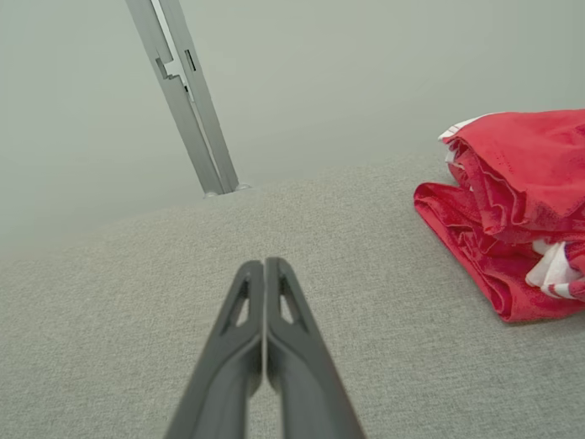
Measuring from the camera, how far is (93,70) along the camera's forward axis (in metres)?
0.699

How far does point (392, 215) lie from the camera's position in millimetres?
373

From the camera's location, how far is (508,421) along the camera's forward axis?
21.1 centimetres

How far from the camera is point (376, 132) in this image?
0.773 metres

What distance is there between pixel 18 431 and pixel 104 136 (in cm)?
60.9

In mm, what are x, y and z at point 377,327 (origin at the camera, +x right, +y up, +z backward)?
(54, -70, -272)

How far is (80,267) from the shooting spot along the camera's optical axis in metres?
0.422

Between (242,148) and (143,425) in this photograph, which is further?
(242,148)

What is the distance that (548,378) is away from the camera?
225 mm

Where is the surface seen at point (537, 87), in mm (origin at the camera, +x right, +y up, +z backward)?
(406, 219, -740)

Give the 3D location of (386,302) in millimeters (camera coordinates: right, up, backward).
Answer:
(63, -56, -288)

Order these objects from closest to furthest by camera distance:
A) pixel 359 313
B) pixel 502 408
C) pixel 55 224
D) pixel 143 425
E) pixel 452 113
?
pixel 502 408 < pixel 143 425 < pixel 359 313 < pixel 452 113 < pixel 55 224

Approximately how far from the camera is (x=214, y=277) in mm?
352

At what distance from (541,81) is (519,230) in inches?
24.03

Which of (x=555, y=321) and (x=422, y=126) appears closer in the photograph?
(x=555, y=321)

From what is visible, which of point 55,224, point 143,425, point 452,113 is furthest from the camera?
point 55,224

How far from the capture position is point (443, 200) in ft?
1.177

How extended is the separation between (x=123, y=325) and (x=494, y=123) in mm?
319

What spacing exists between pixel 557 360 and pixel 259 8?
0.622 m

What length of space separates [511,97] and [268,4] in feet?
1.427

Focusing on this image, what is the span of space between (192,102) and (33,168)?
1.184ft

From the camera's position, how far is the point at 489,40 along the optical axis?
0.699 meters

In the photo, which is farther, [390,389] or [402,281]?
[402,281]
